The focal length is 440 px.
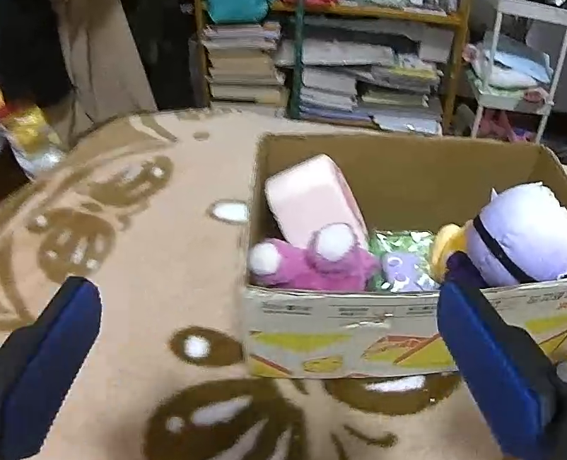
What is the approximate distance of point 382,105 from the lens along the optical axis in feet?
3.80

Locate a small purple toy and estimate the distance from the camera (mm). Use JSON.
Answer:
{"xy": [400, 272], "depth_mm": 319}

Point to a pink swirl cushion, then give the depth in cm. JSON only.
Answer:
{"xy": [312, 201], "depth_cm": 30.6}

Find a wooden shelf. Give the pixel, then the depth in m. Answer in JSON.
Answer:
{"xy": [406, 13], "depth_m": 0.948}

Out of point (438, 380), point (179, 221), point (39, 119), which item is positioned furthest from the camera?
point (39, 119)

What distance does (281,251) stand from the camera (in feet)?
0.82

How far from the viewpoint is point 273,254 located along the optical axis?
247mm

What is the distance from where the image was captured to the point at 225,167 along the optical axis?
0.49 meters

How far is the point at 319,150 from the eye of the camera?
0.33 metres

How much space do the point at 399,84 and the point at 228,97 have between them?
473 mm

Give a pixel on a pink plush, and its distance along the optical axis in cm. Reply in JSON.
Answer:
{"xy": [312, 265], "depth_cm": 24.7}

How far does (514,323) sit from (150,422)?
9.90 inches

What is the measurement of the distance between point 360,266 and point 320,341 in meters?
0.05

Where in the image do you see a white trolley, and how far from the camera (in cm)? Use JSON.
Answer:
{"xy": [524, 53], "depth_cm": 93.5}

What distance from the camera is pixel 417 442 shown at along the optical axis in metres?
0.27

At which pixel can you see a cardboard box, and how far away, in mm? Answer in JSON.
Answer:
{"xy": [425, 339], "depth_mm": 260}

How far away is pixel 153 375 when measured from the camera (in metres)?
0.30

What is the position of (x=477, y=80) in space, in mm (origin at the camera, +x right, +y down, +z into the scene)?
(464, -338, 914)

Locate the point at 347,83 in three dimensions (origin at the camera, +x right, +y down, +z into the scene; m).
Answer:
(0.175, -0.392, 1.120)

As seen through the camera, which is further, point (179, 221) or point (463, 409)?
point (179, 221)

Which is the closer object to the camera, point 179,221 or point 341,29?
point 179,221

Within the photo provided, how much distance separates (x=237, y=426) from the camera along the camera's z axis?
0.914 feet

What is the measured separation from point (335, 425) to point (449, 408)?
0.274ft
